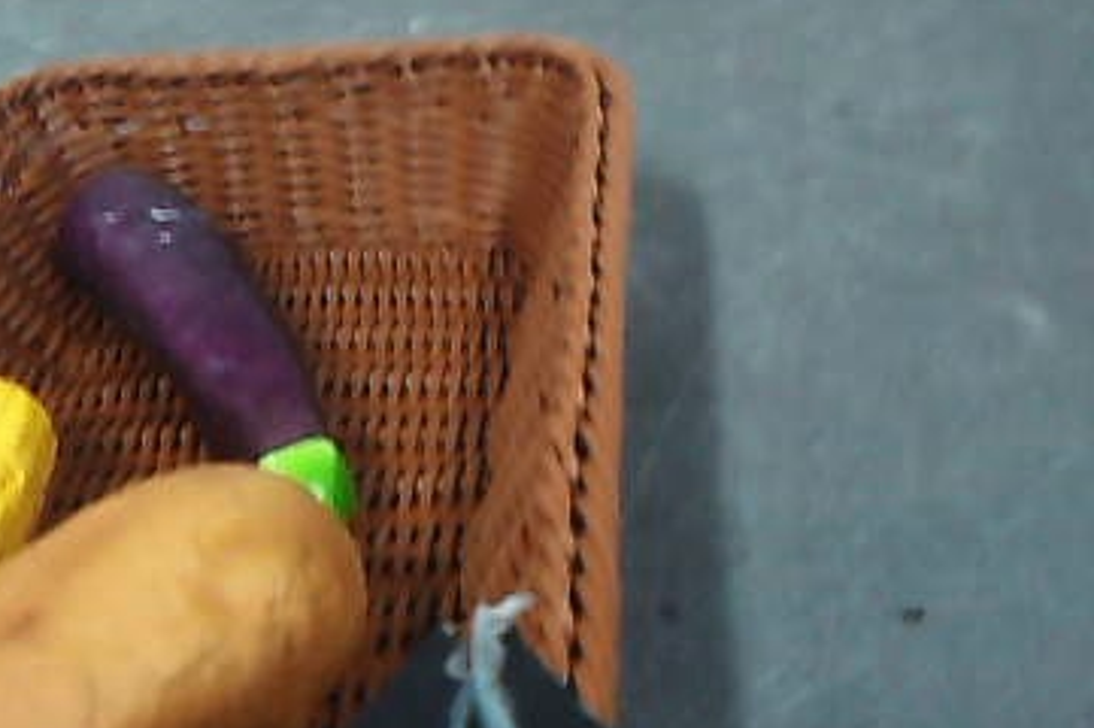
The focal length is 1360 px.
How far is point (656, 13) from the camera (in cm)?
56.2
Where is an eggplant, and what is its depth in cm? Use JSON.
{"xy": [140, 244], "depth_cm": 35.1}
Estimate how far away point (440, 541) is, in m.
0.313
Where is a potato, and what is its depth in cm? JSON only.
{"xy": [119, 693], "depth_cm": 21.9}
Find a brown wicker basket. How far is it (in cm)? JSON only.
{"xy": [422, 198], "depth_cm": 41.1}
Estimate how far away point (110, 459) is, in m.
0.347
